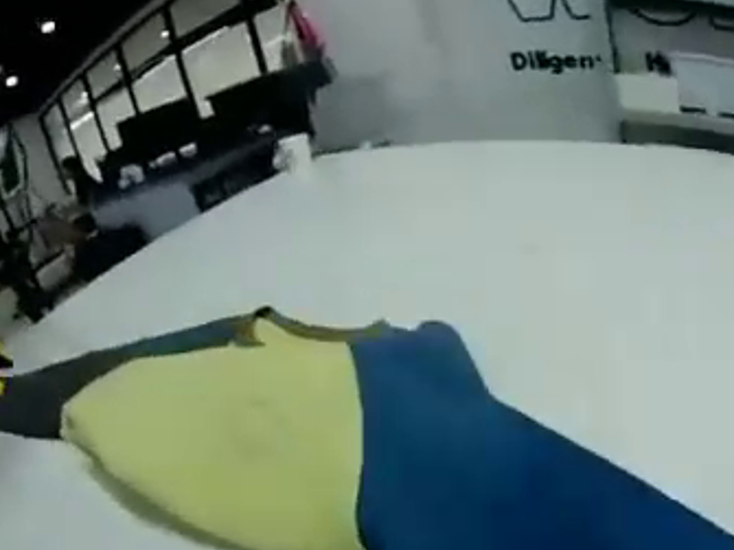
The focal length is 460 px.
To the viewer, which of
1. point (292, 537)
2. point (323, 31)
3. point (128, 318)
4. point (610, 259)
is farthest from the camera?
point (323, 31)

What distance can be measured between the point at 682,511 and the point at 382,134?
8.685 ft

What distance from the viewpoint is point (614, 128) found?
221.4cm

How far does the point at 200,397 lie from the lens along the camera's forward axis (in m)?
0.259

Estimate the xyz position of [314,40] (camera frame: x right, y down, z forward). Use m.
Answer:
(-0.307, -1.431, 2.529)

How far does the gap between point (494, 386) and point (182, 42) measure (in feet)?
15.895

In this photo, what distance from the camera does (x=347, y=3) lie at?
2.406 meters

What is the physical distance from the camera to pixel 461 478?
0.189m

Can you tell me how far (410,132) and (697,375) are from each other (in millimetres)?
2515

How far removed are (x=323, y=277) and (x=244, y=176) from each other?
2155 mm

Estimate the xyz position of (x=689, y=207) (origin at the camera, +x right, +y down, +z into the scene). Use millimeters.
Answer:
(400, -110, 484)

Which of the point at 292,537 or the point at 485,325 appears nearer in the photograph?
the point at 292,537

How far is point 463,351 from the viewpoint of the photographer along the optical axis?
0.263 meters

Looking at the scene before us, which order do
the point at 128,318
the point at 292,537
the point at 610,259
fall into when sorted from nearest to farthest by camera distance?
1. the point at 292,537
2. the point at 610,259
3. the point at 128,318

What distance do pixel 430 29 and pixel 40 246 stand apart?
434.8 centimetres

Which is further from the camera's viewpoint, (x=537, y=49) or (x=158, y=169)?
(x=158, y=169)

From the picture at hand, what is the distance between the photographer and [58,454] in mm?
298

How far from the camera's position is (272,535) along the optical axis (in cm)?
18.5

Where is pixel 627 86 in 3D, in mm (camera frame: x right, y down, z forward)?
(1063, -860, 1629)

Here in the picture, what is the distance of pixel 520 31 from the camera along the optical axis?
2.264 m

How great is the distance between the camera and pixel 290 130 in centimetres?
272.8

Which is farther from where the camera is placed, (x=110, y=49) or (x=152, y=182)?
(x=110, y=49)

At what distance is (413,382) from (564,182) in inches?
19.91
